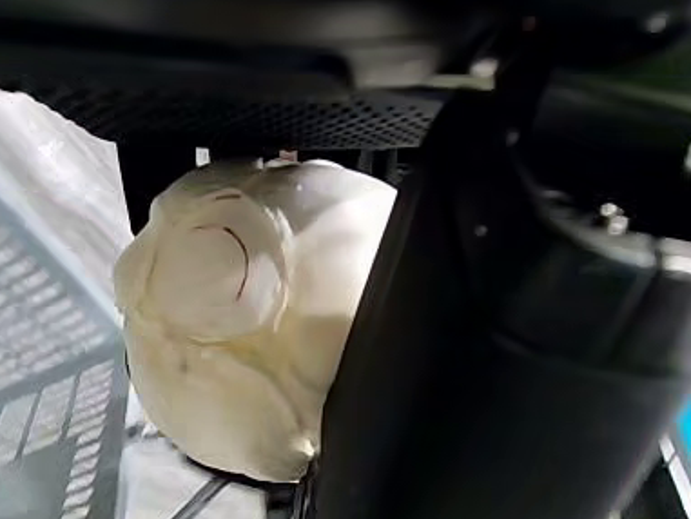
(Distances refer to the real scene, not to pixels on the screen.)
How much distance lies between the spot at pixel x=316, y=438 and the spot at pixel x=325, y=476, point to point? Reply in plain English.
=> The distance of the spot at pixel x=316, y=438 from the spot at pixel x=325, y=476 is about 0.009 m.
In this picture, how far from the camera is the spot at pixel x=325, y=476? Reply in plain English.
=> By my estimate, the spot at pixel x=325, y=476 is 0.074 m from the camera.
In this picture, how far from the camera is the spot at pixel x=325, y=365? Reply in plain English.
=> The spot at pixel x=325, y=365 has a depth from the camera of 0.081 m.
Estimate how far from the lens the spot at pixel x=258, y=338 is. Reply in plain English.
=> The scene depth at the spot at pixel x=258, y=338 is 0.083 m.
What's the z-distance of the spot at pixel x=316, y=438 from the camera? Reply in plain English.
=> From the viewpoint of this photo, the spot at pixel x=316, y=438 is 0.082 m away.
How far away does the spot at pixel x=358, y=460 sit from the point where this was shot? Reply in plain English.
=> The spot at pixel x=358, y=460 appears at a camera distance of 0.069 m.
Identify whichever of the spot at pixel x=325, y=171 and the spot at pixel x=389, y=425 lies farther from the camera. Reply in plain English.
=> Comparing the spot at pixel x=325, y=171 with the spot at pixel x=389, y=425, the object at greater depth is the spot at pixel x=325, y=171.
